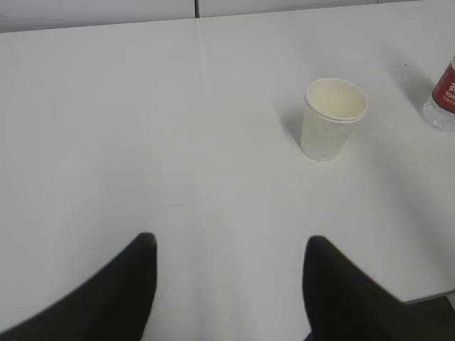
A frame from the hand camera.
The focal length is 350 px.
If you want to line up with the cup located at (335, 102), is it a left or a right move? right
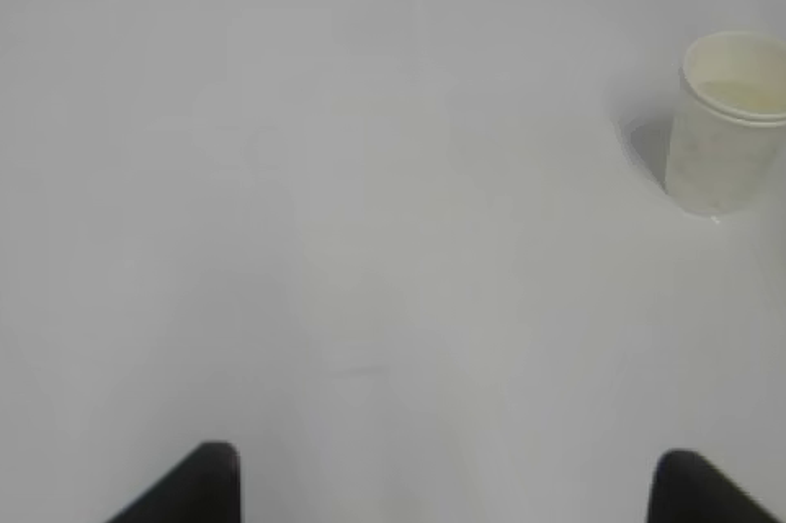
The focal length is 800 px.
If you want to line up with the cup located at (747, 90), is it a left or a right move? right
